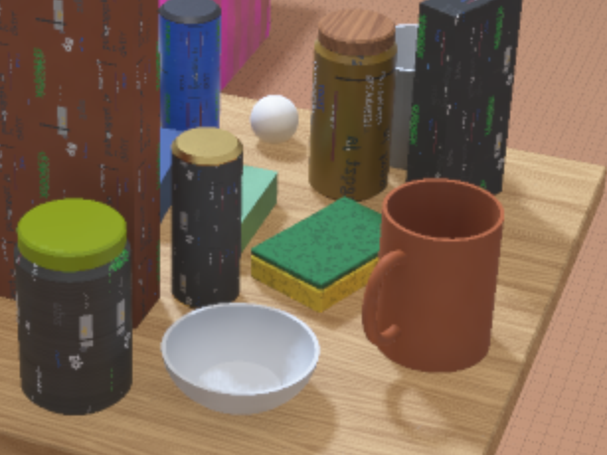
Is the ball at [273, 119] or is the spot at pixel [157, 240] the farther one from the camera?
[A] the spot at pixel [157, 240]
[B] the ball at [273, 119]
B
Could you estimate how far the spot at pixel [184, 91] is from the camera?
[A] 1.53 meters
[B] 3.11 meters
A
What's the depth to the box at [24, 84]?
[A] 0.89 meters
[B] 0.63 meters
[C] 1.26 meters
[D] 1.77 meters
C
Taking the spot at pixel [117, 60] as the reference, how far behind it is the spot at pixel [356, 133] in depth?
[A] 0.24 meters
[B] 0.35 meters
A
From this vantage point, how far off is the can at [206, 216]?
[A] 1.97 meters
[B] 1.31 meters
B
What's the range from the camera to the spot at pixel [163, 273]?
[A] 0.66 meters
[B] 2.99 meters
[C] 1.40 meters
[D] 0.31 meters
C
